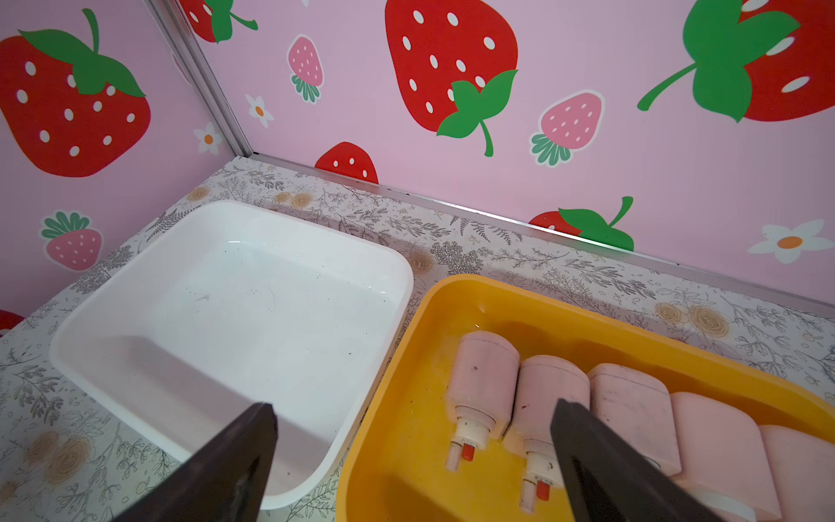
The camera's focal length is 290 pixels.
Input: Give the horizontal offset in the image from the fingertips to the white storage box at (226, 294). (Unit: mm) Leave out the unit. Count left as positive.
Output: 268
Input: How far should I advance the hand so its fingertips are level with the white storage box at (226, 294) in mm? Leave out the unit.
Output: 286
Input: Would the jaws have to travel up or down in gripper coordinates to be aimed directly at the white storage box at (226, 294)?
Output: down
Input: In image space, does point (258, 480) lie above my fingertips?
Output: no
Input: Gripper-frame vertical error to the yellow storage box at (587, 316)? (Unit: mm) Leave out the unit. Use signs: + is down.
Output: 88
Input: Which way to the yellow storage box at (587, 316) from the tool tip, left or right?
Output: right
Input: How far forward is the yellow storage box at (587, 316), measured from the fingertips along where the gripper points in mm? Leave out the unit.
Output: 168
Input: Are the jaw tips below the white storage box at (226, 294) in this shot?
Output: yes
